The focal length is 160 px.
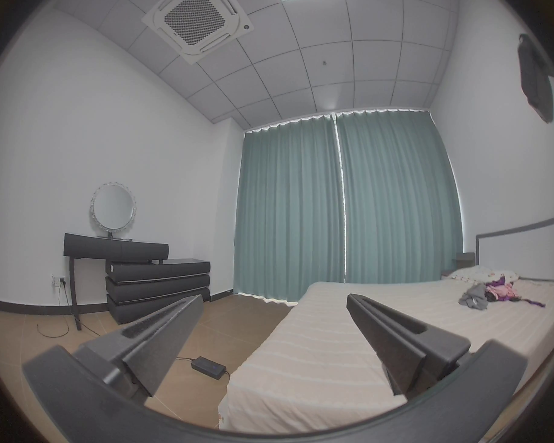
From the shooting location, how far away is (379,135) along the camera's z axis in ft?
6.183

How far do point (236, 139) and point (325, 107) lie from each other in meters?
1.581

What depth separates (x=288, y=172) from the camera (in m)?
2.318

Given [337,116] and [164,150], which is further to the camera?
[337,116]

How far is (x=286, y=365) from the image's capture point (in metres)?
0.375

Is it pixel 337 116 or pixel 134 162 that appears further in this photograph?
pixel 337 116

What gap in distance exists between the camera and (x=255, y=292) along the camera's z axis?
2209 mm

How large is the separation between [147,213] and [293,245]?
1.872 m

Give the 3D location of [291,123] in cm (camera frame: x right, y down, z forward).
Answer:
(24.9, -169.6, 245.2)

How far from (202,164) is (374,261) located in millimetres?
2822

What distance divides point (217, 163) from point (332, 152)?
1.720 m

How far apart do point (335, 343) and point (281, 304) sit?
1.705 meters

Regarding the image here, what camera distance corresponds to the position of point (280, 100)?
200.9 cm

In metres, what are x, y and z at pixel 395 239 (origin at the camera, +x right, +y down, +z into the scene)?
(1.454, 0.215, 1.658)

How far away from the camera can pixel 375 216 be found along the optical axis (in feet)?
5.849

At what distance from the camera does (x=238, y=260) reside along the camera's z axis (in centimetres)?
238.5

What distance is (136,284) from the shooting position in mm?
1107

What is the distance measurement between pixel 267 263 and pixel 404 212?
6.426 feet

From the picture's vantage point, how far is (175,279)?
1.513 m

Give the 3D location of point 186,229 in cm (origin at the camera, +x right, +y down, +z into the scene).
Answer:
(-127.0, 11.0, 202.0)

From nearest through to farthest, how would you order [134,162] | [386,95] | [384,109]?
1. [134,162]
2. [386,95]
3. [384,109]

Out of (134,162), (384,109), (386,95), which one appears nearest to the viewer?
(134,162)

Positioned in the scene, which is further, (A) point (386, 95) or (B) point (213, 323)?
(A) point (386, 95)
